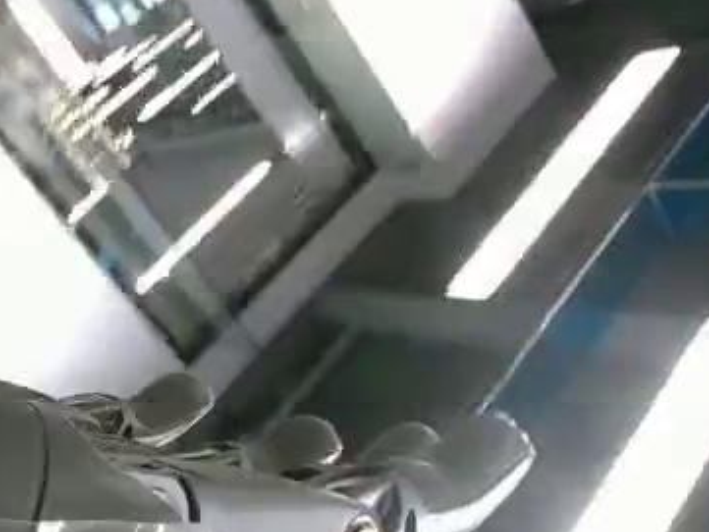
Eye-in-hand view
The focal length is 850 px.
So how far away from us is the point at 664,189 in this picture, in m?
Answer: That's 2.599 meters.
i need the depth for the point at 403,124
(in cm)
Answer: 385.6 centimeters or so.
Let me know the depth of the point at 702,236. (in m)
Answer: Roughly 2.654 meters from the viewpoint.
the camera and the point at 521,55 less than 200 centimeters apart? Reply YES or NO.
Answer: NO
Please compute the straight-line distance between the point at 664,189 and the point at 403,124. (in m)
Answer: Approximately 1.502 meters.
